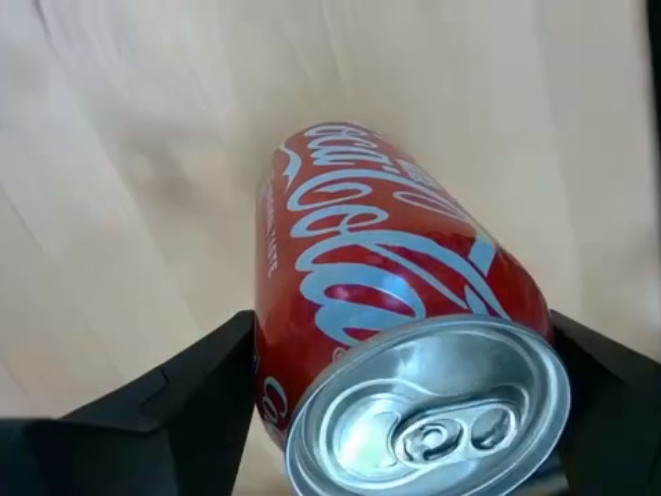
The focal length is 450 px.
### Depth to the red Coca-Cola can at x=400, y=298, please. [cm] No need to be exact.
7

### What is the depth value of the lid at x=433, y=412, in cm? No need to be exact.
8

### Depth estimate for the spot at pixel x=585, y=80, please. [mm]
201

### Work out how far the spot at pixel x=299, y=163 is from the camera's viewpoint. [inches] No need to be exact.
5

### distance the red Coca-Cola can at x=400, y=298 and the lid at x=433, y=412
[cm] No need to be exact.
2

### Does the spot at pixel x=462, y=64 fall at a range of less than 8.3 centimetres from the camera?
no

